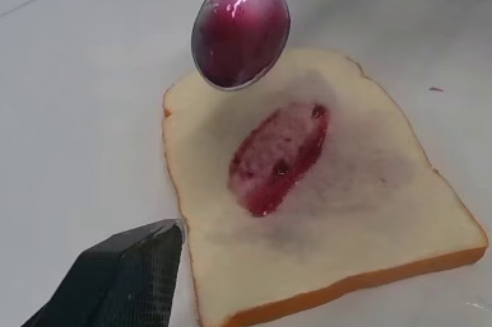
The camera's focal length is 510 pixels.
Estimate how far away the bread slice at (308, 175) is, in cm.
21.3
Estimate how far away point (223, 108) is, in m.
0.226
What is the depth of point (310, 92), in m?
0.233
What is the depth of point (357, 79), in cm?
24.0
